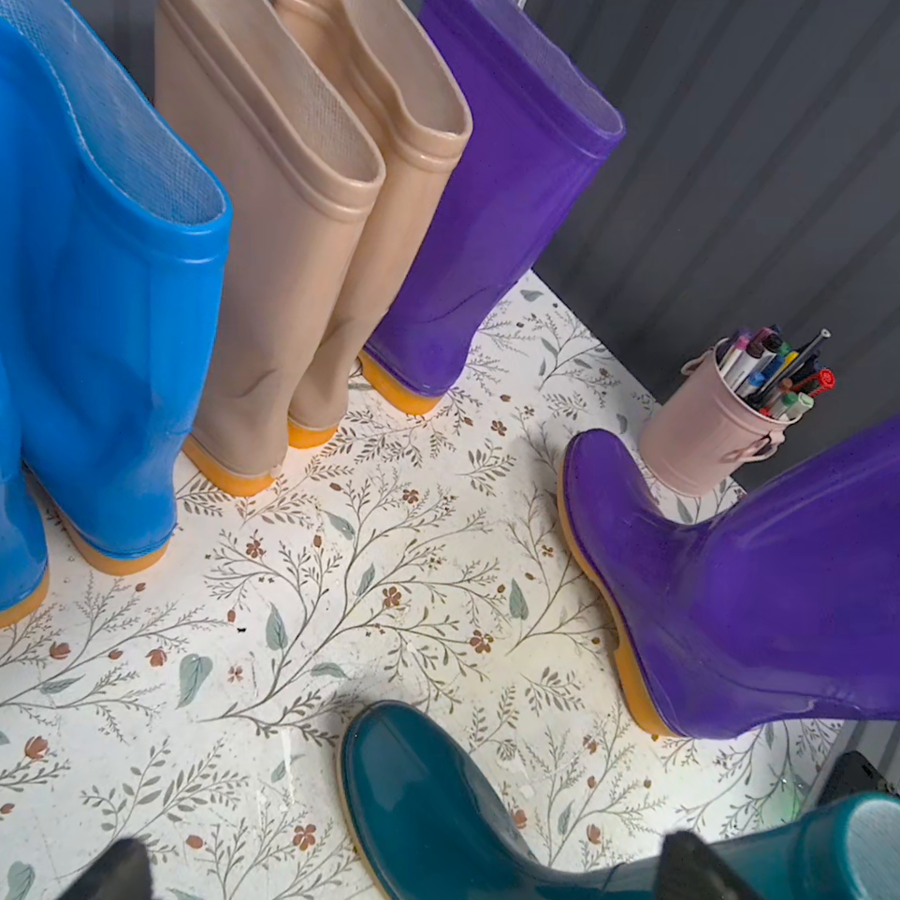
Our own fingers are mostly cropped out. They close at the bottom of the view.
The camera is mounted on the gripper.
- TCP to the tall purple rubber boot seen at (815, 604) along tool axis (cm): 24.6
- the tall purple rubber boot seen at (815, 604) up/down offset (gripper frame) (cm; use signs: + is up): -12.9
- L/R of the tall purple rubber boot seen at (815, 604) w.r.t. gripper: right
